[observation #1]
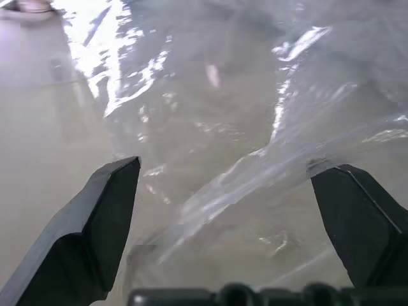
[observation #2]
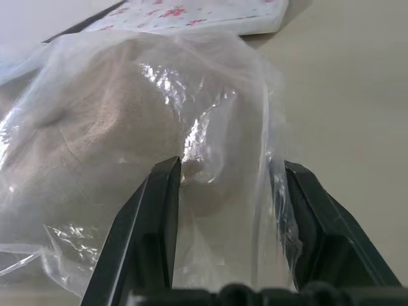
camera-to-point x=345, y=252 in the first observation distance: 7.7 cm
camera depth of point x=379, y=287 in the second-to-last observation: 6.4 cm
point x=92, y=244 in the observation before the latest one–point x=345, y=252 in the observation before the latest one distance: 7.3 cm
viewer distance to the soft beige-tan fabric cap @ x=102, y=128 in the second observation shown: 11.1 cm
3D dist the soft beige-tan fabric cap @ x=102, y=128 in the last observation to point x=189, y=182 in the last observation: 4.6 cm
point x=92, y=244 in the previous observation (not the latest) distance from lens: 6.2 cm
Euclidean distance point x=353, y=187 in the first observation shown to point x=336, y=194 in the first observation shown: 0.9 cm
